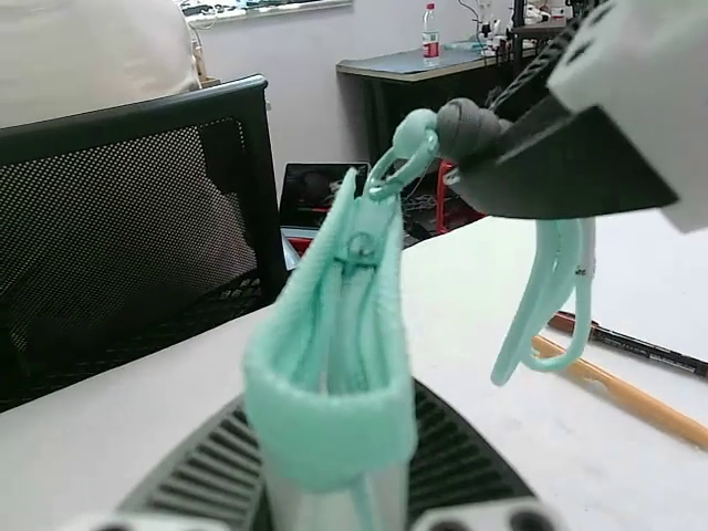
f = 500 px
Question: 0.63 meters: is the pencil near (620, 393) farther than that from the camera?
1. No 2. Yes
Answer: 1

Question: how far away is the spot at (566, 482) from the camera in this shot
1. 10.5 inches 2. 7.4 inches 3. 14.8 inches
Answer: 1

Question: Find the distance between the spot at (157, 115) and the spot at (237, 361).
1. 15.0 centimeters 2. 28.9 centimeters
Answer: 2

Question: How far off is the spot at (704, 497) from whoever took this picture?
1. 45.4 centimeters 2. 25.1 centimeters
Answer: 2

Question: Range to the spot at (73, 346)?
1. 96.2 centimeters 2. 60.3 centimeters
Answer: 2

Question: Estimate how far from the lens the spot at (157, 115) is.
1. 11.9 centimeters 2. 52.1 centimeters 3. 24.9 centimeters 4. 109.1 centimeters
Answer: 2

